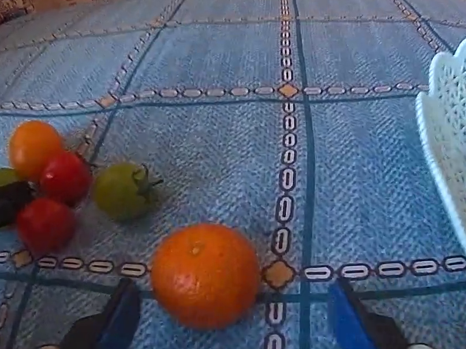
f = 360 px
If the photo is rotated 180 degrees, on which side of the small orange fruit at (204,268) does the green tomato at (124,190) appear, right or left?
Right

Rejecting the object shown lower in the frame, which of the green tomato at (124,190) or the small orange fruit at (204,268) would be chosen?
The green tomato

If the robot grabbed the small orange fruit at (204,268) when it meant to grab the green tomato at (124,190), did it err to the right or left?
Right

